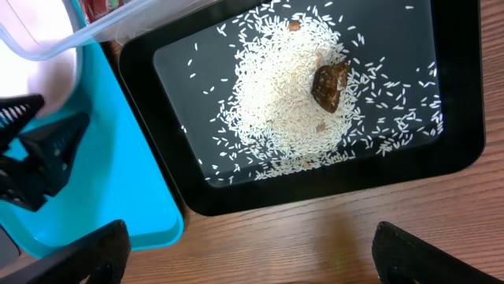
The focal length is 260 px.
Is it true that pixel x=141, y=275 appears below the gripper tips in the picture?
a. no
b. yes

b

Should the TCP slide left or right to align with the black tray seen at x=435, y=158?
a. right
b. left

a

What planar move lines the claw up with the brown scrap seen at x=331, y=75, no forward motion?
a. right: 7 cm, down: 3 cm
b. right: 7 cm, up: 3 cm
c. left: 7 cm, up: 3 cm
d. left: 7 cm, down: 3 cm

b

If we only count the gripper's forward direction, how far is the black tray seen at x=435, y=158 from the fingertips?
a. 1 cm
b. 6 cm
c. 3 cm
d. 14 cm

d

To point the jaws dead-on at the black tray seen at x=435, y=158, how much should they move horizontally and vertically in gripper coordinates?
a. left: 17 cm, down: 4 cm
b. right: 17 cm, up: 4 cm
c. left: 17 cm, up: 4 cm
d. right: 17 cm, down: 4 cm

d

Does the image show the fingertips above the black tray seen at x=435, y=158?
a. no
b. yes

a

